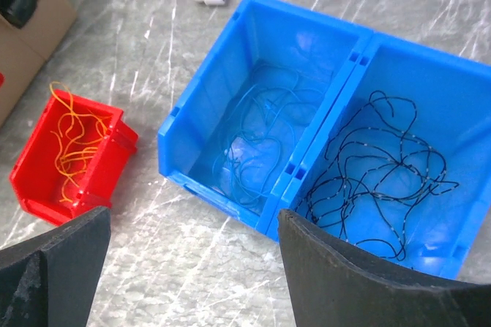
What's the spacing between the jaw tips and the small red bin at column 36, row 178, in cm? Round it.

roughly 39 centimetres

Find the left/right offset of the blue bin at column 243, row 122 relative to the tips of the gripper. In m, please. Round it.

Should be 0.06 metres right.

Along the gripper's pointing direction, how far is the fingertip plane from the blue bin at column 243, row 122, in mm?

265 millimetres ahead.

